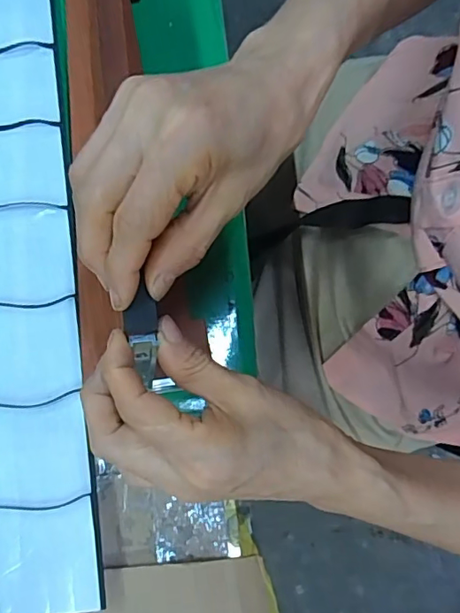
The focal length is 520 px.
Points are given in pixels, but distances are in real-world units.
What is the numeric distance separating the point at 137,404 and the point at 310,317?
30.9 cm

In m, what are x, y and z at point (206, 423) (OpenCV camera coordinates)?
(-0.011, 0.048, 0.208)

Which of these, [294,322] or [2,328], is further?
[294,322]

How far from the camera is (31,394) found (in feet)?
1.01

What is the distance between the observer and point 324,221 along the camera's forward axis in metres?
0.45

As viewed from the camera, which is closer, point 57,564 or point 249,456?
point 249,456

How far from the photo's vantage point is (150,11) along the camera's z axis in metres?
0.45

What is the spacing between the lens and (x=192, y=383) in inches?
9.02

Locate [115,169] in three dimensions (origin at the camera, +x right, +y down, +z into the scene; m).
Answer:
(-0.046, -0.052, 0.205)

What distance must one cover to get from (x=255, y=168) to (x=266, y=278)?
28.1 cm

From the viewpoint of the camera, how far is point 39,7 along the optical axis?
39.5 centimetres

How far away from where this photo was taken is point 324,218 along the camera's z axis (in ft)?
1.47

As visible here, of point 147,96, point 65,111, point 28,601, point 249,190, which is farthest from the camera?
point 65,111

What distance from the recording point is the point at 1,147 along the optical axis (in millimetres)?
360

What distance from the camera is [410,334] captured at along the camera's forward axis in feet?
1.29

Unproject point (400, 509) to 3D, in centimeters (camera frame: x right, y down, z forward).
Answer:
(7.6, 9.6, 24.6)

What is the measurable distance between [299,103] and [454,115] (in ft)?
0.20

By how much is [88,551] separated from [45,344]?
13.1cm

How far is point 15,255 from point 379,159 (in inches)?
10.74

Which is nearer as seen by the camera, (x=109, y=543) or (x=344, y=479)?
(x=344, y=479)

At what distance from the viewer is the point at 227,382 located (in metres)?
0.23

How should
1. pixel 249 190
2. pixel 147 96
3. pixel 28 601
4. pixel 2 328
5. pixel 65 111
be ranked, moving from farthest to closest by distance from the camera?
pixel 65 111, pixel 2 328, pixel 28 601, pixel 249 190, pixel 147 96

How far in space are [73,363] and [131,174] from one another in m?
0.15
